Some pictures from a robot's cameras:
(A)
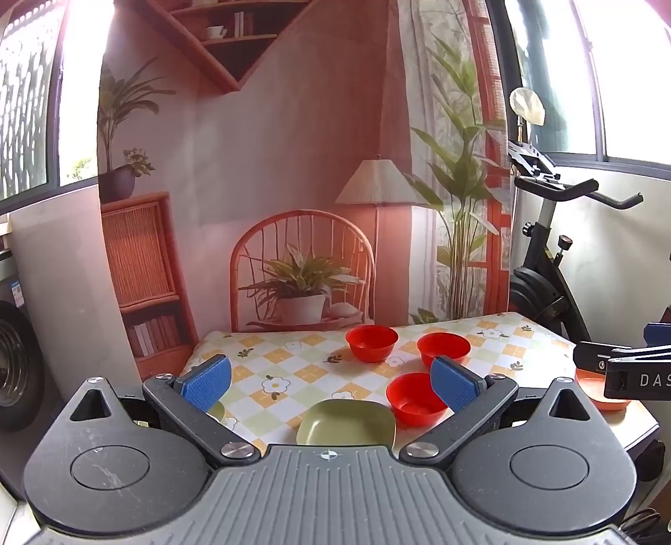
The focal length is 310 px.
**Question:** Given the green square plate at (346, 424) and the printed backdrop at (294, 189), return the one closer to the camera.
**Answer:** the green square plate

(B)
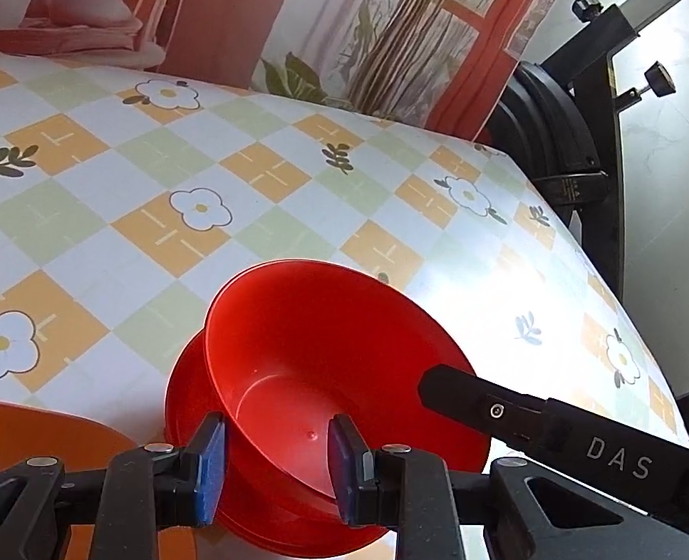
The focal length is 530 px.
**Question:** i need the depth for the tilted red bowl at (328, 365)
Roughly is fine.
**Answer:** 23 centimetres

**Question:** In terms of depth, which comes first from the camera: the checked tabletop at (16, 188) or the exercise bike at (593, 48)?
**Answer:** the checked tabletop

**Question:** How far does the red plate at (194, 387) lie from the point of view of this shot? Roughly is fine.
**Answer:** 18 centimetres

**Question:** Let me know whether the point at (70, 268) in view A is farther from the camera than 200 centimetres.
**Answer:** no

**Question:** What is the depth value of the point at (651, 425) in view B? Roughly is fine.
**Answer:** 45 centimetres

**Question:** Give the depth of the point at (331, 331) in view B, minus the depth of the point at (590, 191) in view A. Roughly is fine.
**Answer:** -32 centimetres

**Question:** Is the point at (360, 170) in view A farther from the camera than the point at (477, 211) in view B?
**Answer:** yes

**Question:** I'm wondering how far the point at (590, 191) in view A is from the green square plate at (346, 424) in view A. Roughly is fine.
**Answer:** 77 centimetres

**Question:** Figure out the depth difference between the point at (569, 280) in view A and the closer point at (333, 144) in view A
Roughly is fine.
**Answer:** 28 centimetres

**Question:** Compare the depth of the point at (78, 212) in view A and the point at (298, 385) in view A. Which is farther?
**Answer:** the point at (78, 212) in view A

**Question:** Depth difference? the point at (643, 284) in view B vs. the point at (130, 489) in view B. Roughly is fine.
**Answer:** 92 centimetres

